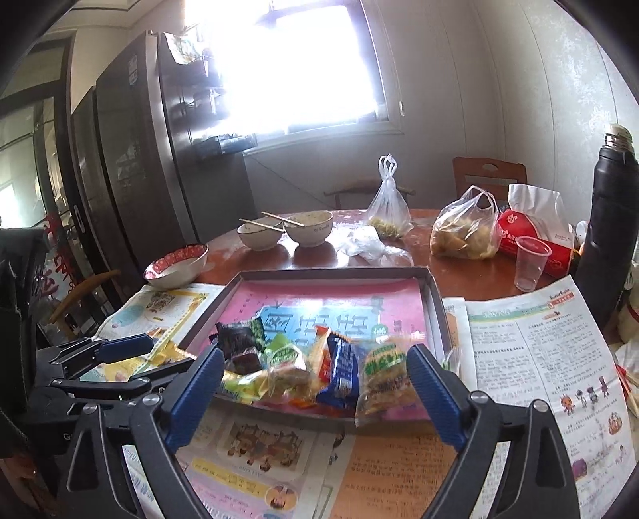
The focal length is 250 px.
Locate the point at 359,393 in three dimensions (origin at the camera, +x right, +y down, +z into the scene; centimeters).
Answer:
(3.2, 8.8, 17.3)

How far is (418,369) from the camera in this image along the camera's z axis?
0.100 meters

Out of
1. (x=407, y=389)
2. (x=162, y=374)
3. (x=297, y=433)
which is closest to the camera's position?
(x=162, y=374)

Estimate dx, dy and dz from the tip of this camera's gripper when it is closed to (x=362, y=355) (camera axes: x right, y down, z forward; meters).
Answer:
(0.035, 0.025, 0.060)

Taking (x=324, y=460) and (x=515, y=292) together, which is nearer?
(x=324, y=460)

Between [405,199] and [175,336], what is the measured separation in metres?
1.217

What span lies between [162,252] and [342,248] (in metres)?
0.914

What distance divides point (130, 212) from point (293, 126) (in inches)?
39.30

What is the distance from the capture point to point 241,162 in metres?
1.248

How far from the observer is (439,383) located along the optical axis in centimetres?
8.1

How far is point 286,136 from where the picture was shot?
1.193 metres

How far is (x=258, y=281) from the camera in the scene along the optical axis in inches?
15.68

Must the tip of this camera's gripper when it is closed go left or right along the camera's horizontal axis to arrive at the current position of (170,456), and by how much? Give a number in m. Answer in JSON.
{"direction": "left", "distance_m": 0.042}

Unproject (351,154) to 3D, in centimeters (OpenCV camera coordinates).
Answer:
(18.3, -67.0, 118.3)

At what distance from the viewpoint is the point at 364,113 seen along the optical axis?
1104 mm

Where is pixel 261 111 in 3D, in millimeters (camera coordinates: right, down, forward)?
(-330, -1003, 1184)

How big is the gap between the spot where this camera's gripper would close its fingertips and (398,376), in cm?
6.8

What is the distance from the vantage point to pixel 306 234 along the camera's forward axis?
0.508m

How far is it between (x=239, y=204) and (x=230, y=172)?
19.0 cm

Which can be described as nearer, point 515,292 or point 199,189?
point 515,292

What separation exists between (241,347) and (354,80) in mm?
1410

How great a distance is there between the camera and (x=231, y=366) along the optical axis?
248mm

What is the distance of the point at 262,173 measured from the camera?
1327mm

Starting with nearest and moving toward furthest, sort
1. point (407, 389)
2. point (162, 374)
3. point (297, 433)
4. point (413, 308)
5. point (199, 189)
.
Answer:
1. point (162, 374)
2. point (407, 389)
3. point (297, 433)
4. point (413, 308)
5. point (199, 189)

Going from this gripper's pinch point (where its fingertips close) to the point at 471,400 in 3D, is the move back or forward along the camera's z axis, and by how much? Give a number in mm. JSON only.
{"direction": "back", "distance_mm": 63}

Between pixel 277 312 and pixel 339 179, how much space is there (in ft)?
3.680

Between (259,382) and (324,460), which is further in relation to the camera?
(259,382)
